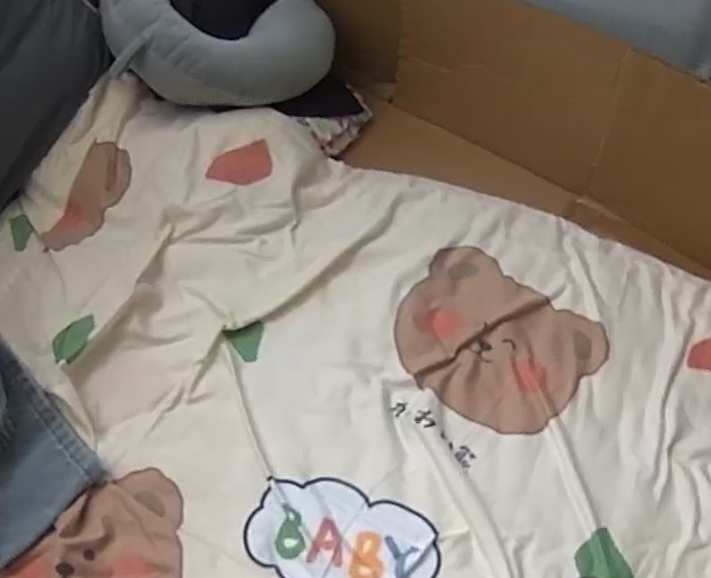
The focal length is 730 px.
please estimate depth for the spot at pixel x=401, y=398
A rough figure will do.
69 cm.

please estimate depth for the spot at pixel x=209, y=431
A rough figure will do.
66 cm.

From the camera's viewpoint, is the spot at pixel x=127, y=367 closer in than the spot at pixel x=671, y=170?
Yes.

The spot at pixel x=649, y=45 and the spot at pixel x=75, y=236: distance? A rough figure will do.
72 cm.

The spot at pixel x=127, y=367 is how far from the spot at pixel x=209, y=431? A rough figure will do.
11 cm.

